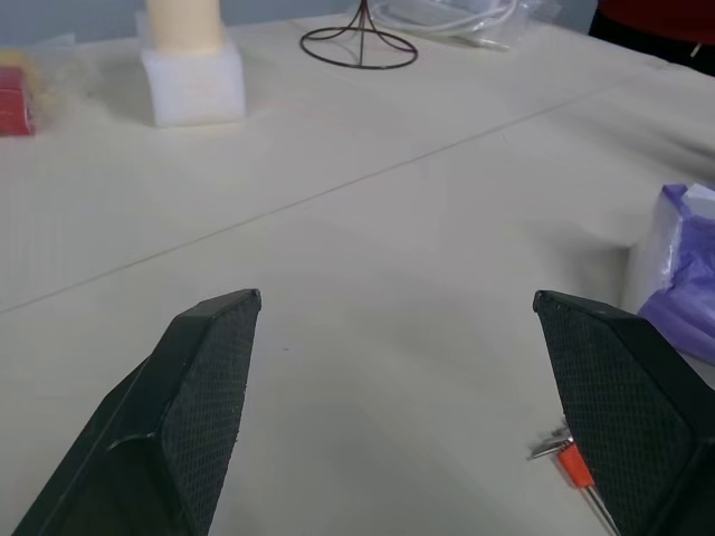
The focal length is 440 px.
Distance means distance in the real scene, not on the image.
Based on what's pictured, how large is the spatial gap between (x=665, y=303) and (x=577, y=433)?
19.9 centimetres

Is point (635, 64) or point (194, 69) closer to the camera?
point (194, 69)

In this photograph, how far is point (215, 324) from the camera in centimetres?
7.6

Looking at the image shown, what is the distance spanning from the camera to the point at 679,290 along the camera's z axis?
24.0 cm

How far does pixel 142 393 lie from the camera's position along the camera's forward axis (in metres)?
0.06

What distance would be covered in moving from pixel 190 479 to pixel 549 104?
0.55 m

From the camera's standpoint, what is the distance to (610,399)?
0.241 feet

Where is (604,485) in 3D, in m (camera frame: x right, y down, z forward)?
(0.042, 0.037, 0.075)

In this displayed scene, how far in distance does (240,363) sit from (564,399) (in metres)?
0.07

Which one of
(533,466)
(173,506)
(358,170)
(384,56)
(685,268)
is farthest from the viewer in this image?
(384,56)

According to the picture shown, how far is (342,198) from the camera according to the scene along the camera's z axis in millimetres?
328

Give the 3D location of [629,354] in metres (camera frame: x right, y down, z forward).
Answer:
(0.043, 0.013, 0.069)

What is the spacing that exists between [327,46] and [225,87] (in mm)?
242

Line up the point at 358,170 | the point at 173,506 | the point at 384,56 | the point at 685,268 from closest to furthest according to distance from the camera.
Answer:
1. the point at 173,506
2. the point at 685,268
3. the point at 358,170
4. the point at 384,56

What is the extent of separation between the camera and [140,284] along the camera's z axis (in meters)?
0.25

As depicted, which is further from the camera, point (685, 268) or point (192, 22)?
point (192, 22)

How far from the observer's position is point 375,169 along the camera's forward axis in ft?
1.19

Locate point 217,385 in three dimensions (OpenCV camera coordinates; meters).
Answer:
(-0.024, 0.020, 0.075)

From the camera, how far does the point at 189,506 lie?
63 millimetres

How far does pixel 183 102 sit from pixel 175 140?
3.3 cm

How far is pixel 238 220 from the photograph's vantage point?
297 mm
